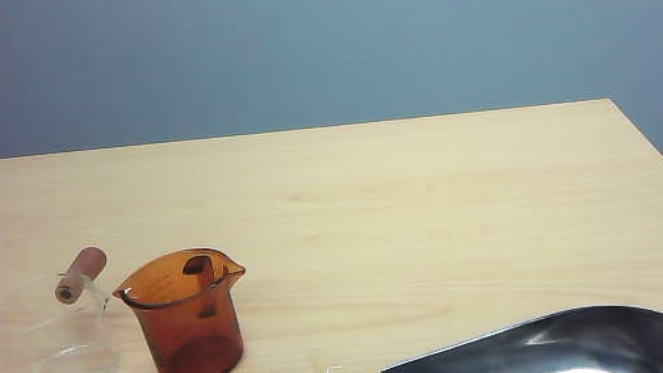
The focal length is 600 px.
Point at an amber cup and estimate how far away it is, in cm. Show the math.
Position in the image: (191, 342)
Endpoints: (164, 255), (229, 371)
Size in the image = √((229 - 164)² + (371 - 255)²) = 133 px
Real size ≈ 8.0 cm
Distance from the camera = focal length · real size / size in the image = 600 · 8.0 / 133 = 36.1 cm
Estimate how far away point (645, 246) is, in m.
0.431
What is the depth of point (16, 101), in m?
1.808
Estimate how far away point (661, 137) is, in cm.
198.6
